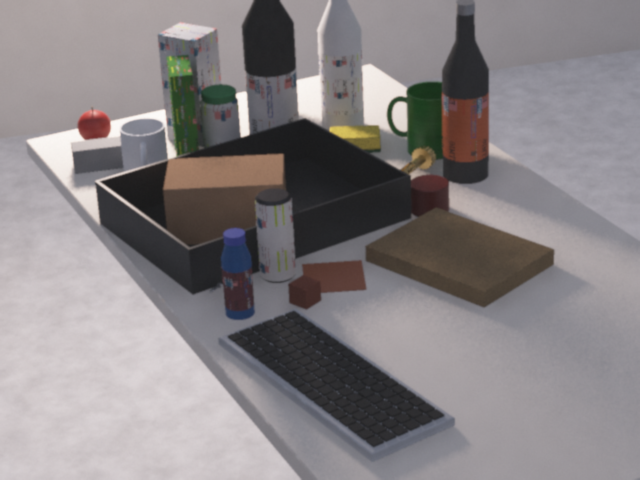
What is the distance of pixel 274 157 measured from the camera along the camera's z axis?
255.8 centimetres

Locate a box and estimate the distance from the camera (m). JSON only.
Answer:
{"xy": [460, 256], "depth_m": 2.390}

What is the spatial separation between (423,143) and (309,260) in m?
0.40

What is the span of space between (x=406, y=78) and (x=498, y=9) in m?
0.37

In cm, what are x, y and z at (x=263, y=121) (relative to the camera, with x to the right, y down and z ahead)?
(-9.6, -20.1, 275.5)

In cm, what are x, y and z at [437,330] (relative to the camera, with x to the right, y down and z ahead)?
(16.4, 12.6, 225.6)

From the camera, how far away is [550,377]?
84.05 inches

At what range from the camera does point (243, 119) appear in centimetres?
295.8

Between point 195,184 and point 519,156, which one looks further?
point 519,156

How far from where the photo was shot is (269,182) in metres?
2.48

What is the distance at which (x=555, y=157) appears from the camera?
4.75 metres

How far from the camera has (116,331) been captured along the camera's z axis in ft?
12.98

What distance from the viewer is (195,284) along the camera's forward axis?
2373 millimetres

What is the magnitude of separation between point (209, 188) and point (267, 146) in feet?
0.93

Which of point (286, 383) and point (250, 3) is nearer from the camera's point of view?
point (286, 383)

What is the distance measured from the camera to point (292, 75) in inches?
107.74

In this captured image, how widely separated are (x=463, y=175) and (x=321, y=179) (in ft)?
0.78

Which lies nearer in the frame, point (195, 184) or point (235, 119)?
point (195, 184)
